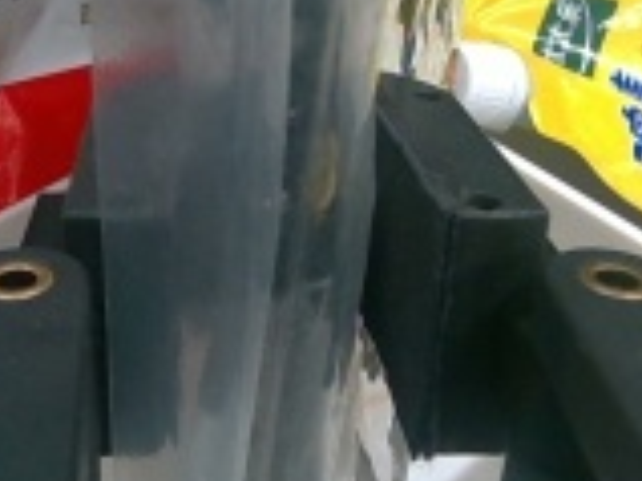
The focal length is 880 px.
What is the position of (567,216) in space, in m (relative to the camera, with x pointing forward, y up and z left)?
(0.203, 0.006, -0.054)

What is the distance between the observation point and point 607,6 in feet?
0.891

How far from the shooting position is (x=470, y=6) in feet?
0.881

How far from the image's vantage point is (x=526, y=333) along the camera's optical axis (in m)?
0.081

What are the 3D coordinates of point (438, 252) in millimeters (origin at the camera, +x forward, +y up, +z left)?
(82, -1, -10)

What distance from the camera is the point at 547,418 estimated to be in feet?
0.256

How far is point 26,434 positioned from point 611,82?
239 mm

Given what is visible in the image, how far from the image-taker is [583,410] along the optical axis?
7.0cm

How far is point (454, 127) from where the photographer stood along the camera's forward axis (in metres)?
0.096

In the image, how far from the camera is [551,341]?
3.00 inches

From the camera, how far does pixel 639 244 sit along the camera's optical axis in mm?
198

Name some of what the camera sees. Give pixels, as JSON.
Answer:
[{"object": "bag", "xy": [228, 107]}]

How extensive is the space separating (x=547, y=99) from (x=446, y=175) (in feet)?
0.545
